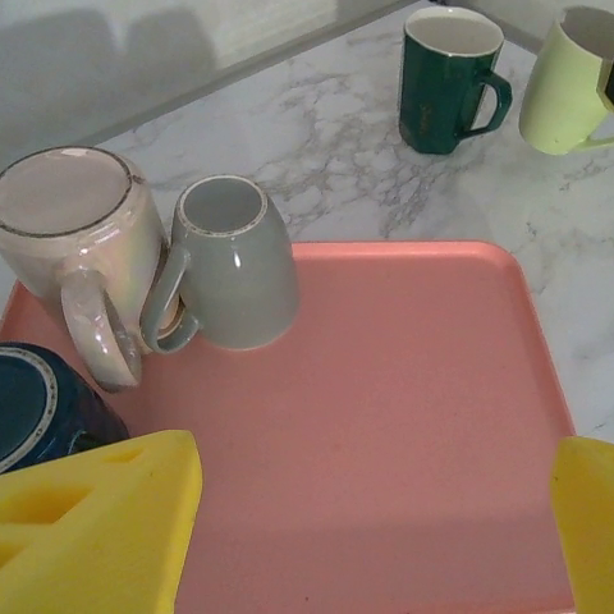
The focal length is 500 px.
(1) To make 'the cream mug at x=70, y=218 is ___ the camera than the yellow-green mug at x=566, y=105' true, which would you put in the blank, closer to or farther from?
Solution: closer to
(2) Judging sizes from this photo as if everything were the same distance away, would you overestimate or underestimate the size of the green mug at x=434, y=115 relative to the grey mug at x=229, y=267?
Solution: underestimate
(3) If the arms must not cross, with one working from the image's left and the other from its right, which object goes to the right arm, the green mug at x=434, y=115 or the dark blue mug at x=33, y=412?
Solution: the green mug
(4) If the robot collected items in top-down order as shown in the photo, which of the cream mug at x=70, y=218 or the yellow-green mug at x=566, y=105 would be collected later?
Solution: the cream mug
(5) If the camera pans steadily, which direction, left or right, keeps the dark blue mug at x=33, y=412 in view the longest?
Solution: left
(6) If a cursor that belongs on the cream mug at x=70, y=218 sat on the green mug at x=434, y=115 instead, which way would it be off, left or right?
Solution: right
